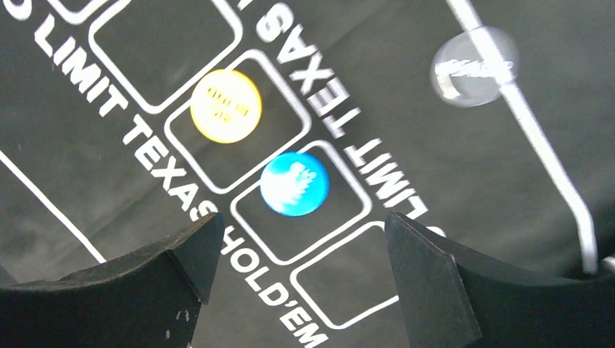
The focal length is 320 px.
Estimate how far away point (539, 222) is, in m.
0.241
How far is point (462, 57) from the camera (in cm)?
21.2
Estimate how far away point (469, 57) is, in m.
0.212
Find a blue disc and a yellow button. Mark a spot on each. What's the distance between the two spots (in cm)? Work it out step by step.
Blue disc: pixel (293, 177), depth ≈ 23.8 cm
Yellow button: pixel (225, 103), depth ≈ 22.6 cm
Difference in the image plane ≈ 7.2 cm
Depth difference = 23.8 - 22.6 = 1.2 cm
Total distance = √(difference in the image plane² + depth difference²) = √(7.2² + 1.2²) = 7.3 cm
